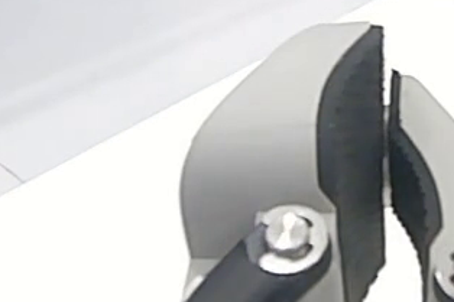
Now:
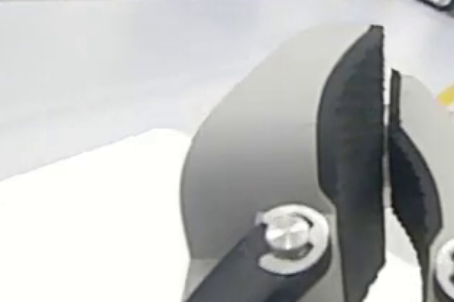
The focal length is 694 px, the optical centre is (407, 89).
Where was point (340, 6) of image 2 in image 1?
out of view
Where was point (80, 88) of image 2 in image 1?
out of view
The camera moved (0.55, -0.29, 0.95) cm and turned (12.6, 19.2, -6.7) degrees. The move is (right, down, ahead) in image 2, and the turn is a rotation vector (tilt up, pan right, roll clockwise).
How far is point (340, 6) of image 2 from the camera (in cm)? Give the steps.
Match in image 1: out of view, so can't triangulate
Depth ≈ 498.8 cm
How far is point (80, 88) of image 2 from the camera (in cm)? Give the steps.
Match in image 1: out of view, so can't triangulate
Depth ≈ 215.0 cm
